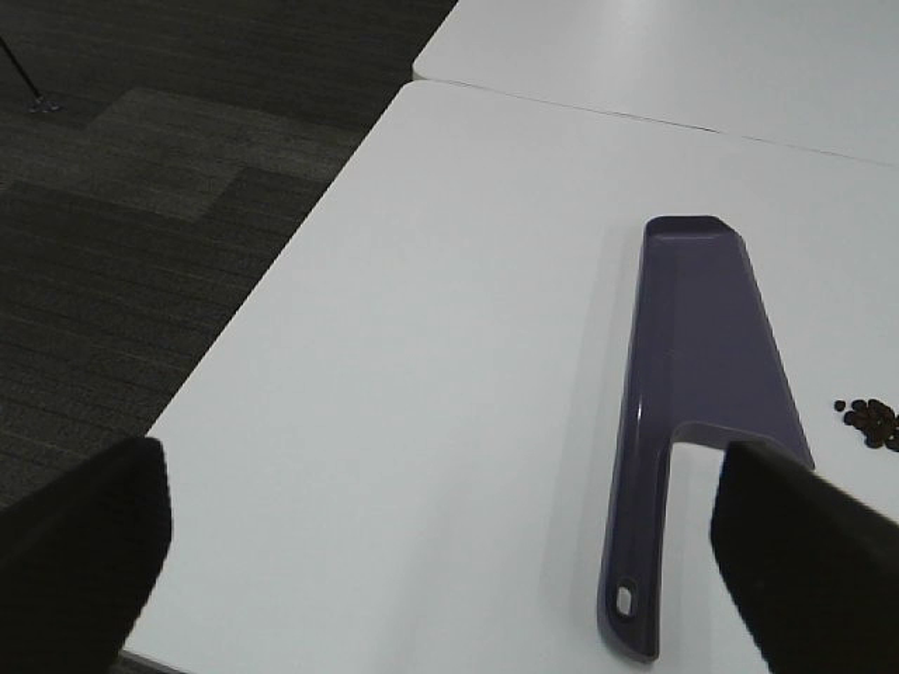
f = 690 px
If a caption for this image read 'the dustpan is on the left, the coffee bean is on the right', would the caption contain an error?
no
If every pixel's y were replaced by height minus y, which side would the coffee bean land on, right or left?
right
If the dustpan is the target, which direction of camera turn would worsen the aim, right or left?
left
